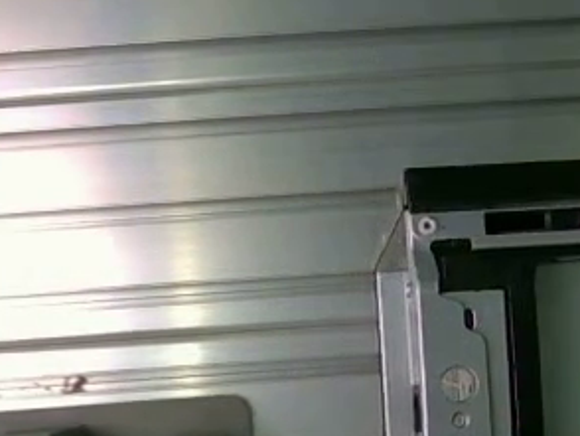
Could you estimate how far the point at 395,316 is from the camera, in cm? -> 35.9
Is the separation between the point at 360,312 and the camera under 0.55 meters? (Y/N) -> Y
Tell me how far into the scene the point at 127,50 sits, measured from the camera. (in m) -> 0.399
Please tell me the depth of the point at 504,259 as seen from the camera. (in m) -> 0.203
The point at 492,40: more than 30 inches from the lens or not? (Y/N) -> N
